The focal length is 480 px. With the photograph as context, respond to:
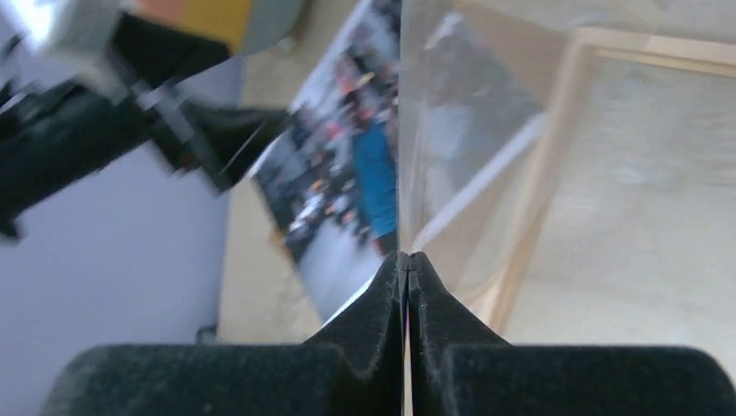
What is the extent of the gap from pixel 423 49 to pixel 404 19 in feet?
0.172

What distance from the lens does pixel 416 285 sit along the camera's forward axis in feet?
0.363

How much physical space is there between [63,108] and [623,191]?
0.415 m

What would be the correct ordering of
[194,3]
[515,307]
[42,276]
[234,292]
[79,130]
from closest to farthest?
[79,130]
[515,307]
[194,3]
[42,276]
[234,292]

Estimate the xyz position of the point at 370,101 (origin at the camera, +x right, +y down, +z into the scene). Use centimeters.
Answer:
(0.5, -13.2, 59.4)

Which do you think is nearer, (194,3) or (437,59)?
(437,59)

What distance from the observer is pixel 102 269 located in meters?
0.739

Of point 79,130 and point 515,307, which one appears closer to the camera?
point 79,130

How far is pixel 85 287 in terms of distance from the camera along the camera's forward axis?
72.8 centimetres

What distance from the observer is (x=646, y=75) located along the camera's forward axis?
380 millimetres

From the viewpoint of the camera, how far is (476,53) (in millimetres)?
488

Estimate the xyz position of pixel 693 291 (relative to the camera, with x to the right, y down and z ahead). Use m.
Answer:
(0.258, 0.066, 0.353)

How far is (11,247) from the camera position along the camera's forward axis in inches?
25.91

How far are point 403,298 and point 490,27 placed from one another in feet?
1.447

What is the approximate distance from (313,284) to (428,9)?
38.1 centimetres

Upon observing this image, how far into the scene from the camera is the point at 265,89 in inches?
29.62

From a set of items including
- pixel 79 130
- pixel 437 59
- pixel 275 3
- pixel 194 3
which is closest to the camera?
pixel 79 130

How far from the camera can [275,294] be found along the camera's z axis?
72.8 centimetres

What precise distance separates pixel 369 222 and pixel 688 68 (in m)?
0.369

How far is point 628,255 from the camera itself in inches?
15.23

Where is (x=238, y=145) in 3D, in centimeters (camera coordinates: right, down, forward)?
(-8.9, -4.4, 34.4)

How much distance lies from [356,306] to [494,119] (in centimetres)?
41.3

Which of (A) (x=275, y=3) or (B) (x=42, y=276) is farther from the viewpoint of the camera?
(B) (x=42, y=276)
